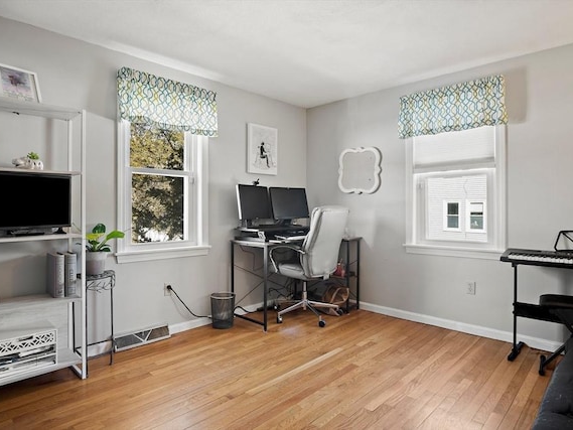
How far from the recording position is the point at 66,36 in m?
2.74

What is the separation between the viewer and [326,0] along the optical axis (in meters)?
2.31

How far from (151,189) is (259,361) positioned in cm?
174

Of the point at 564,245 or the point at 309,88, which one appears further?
the point at 309,88

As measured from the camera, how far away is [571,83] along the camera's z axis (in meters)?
2.95

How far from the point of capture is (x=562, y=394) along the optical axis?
61.2 inches

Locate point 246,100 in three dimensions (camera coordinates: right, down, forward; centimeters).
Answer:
(-43, -123, 402)

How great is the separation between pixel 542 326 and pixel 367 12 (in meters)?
2.77

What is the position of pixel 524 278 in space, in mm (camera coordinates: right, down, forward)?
(1963, 525, 3161)

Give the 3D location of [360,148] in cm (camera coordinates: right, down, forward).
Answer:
(82, -74, 421)

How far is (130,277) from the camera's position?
3.11 metres

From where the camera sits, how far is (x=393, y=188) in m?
3.98

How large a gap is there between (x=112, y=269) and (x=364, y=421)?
2.17 meters

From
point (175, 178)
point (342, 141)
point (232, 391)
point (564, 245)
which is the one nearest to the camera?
point (232, 391)

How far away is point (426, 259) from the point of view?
3752 mm

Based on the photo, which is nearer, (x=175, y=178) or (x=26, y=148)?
(x=26, y=148)

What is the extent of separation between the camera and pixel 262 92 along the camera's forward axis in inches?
160

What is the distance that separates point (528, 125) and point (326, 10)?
1.94 metres

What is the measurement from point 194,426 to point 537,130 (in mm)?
3276

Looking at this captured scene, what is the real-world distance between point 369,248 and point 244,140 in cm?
180

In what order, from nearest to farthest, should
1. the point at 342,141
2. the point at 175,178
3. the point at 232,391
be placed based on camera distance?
the point at 232,391, the point at 175,178, the point at 342,141

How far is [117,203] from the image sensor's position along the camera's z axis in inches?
119

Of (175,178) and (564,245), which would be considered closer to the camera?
(564,245)
